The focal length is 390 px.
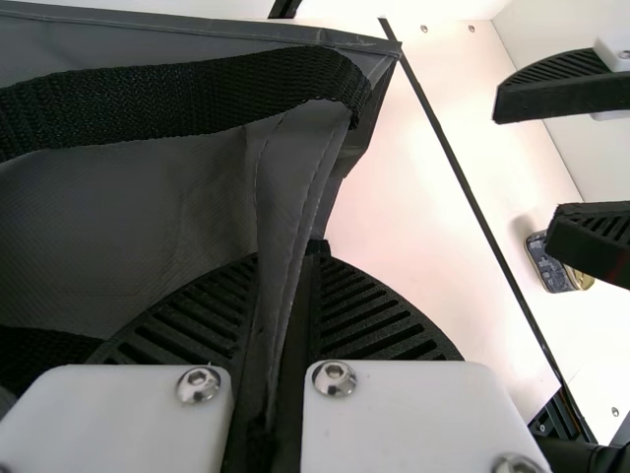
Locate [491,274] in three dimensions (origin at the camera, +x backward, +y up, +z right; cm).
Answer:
(-52.6, -6.1, 24.3)

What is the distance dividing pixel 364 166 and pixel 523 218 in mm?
301

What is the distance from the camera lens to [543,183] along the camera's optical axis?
660 mm

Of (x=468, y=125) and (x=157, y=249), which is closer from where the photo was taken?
(x=157, y=249)

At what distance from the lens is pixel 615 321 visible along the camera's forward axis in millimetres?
643

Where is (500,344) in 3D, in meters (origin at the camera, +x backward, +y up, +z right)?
(-0.494, -0.148, 0.240)

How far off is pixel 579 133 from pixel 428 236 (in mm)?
420

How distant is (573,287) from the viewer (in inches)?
21.36

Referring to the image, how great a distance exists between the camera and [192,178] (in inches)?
11.48

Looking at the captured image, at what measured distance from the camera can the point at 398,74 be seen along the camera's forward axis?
21.96 inches

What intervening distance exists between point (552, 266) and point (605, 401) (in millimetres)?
220

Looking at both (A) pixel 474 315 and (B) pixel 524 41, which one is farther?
(B) pixel 524 41

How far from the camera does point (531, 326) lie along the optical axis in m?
0.53

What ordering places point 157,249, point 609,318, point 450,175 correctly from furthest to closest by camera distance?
point 609,318 > point 450,175 > point 157,249

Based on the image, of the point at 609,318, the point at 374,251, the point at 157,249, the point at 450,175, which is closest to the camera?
the point at 157,249

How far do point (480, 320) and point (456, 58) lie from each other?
1.426ft

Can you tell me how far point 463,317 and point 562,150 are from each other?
446 mm

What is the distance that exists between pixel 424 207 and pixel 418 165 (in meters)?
0.06

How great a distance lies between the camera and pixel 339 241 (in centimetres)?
42.3

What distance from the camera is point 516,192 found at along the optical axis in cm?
61.1

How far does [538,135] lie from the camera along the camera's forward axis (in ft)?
2.29

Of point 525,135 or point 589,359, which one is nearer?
point 589,359

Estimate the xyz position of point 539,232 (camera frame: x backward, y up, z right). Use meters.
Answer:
(-0.574, -0.003, 0.339)
